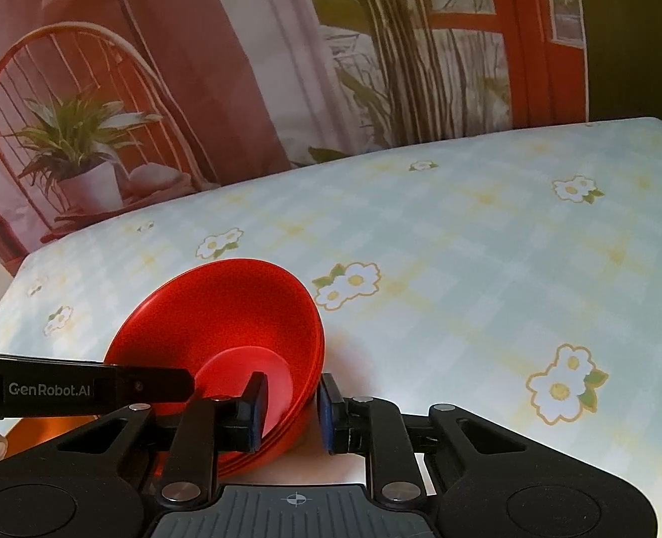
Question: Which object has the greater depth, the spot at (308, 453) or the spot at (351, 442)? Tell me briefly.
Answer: The spot at (308, 453).

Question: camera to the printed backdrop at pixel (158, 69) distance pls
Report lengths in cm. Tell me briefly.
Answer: Around 38.5 cm.

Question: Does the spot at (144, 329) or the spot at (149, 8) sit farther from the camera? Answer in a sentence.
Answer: The spot at (149, 8) is deeper.

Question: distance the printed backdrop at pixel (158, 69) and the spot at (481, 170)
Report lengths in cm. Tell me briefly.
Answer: Straight line: 38.4 cm.

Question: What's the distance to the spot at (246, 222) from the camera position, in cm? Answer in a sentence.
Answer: Its depth is about 33.8 cm.

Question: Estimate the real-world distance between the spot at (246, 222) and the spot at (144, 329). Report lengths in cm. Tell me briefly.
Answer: Estimated: 16.7 cm.

